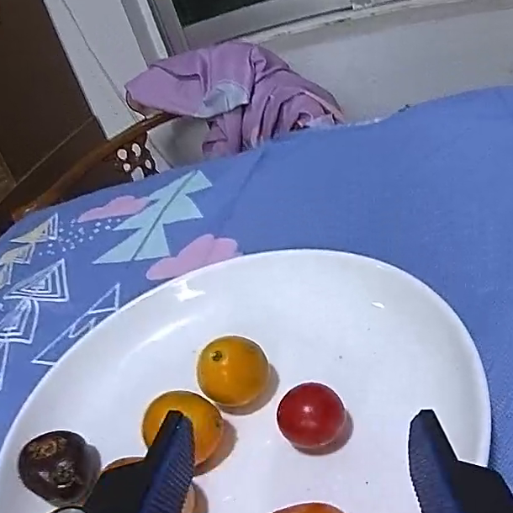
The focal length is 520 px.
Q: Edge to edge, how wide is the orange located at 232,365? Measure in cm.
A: ~3.6 cm
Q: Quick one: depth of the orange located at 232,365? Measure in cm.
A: ~25.2 cm
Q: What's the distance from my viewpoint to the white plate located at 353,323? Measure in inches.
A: ~11.1 in
